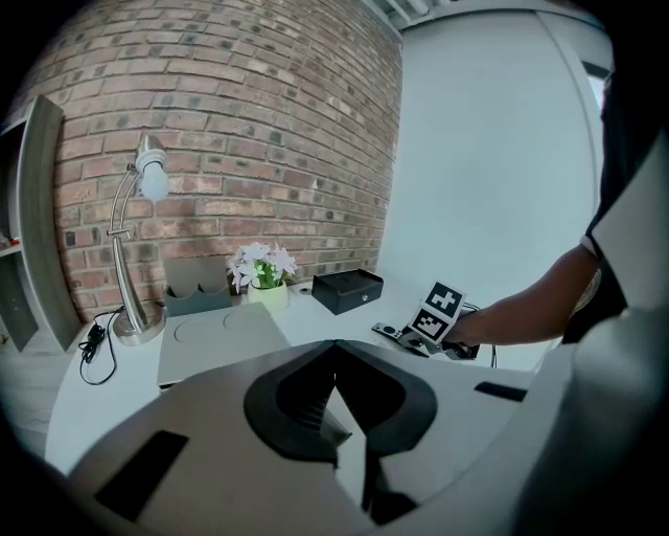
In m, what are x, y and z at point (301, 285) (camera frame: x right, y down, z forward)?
(-0.126, 0.083, 0.643)

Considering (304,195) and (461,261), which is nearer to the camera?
(304,195)

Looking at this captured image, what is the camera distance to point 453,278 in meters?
0.68

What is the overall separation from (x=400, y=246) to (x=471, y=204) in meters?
0.43

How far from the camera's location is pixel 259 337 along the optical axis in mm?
287

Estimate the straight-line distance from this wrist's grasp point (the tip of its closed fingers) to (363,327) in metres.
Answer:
0.37

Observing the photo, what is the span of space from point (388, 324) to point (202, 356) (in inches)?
19.22

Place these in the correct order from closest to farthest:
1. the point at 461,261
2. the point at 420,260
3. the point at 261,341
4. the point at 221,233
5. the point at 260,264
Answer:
the point at 261,341 → the point at 260,264 → the point at 221,233 → the point at 461,261 → the point at 420,260

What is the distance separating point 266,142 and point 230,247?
343mm

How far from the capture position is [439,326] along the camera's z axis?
216 millimetres

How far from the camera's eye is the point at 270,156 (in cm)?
41.8

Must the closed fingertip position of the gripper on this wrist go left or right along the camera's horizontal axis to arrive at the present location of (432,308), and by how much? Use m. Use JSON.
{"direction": "right", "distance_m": 0.151}

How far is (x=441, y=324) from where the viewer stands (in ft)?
0.70

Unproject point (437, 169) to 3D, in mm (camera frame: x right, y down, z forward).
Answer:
(548, -501, 658)

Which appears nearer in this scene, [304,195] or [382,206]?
[304,195]

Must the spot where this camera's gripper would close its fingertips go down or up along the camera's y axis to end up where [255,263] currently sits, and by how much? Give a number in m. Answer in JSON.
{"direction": "up", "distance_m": 0.058}

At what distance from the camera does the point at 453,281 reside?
67.6 cm

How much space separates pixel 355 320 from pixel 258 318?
0.916 feet

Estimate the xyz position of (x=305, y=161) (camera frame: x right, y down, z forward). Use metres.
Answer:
(-0.093, -0.367, 0.498)

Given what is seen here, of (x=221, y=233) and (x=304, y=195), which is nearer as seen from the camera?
(x=221, y=233)

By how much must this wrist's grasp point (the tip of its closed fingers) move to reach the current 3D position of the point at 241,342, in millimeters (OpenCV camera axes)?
(-182, 96, 153)

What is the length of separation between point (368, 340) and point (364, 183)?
68.1 centimetres

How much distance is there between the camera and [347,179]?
0.64 meters

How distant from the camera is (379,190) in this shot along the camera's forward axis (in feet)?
2.63

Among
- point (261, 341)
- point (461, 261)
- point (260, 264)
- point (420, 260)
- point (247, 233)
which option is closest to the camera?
point (261, 341)

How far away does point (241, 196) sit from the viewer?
411mm

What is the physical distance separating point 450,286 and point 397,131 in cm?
101.1
